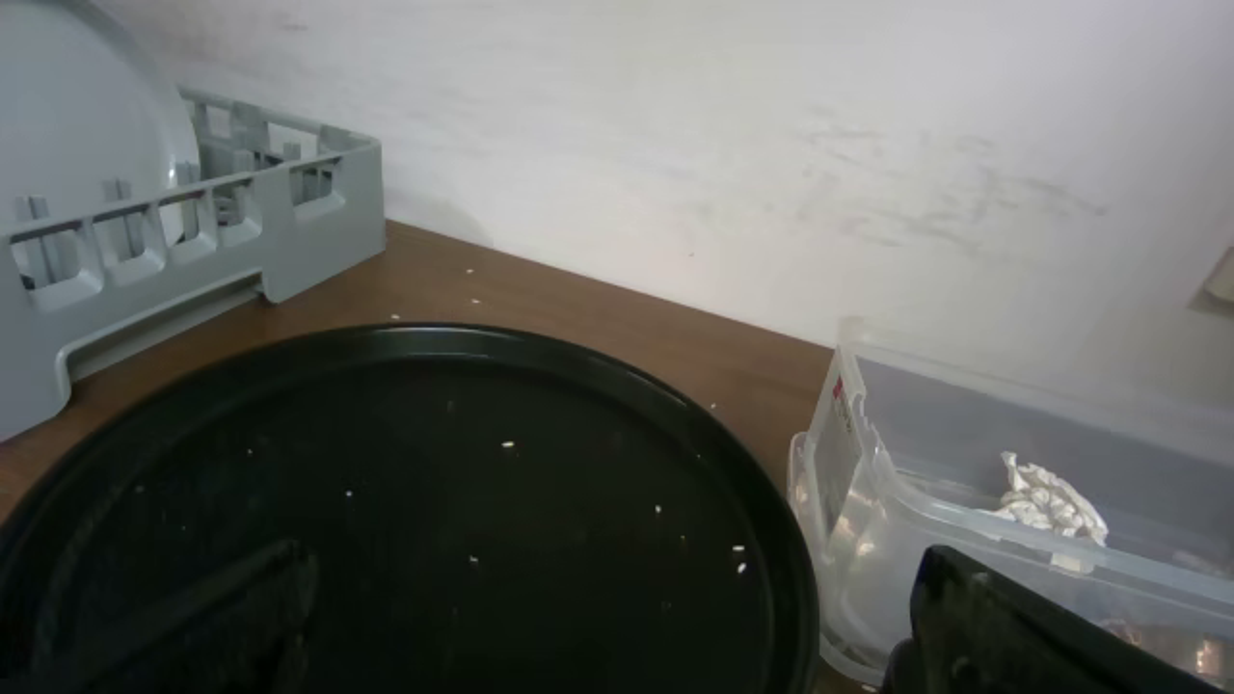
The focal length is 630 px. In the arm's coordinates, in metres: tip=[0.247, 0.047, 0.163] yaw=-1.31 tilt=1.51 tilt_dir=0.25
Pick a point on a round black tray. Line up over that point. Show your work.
Round black tray: pixel (542, 519)
Going straight down, the gripper lands: below the picture
Gap right in the picture ≈ -0.006 m
Gap up in the picture ≈ 0.185 m
Picture right, in the arm's axes = (cos(yaw), sin(yaw)) = (cos(-1.31), sin(-1.31)) = (0.258, -0.966)
Picture up, in the arm's axes = (-sin(yaw), cos(yaw)) = (0.966, 0.258)
Move = gap right · picture right + gap up · picture up = -0.006 · (0.258, -0.966) + 0.185 · (0.966, 0.258) = (0.177, 0.054) m
Goal = tip + move = (0.247, 0.047) + (0.177, 0.054) = (0.424, 0.101) m
Distance to move = √(0.177² + 0.054²) = 0.185 m
Lined up to begin with (within 0.02 m)? 0.185 ≥ 0.02, so no
